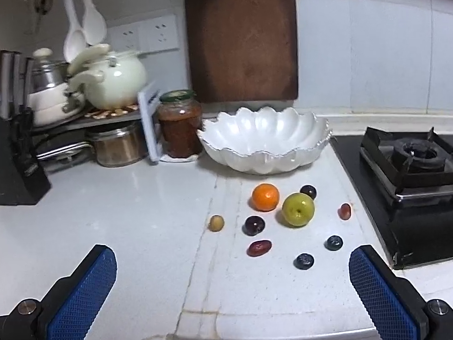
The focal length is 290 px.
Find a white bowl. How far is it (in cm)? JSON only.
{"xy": [262, 142], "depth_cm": 68.6}
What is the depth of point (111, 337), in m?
0.26
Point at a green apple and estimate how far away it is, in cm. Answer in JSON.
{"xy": [298, 207], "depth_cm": 39.3}
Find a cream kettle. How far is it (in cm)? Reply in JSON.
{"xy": [110, 77], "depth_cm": 57.4}
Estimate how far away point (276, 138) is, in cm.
69.5
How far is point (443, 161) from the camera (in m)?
0.45
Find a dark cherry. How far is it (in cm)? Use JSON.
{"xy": [254, 223], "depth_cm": 39.7}
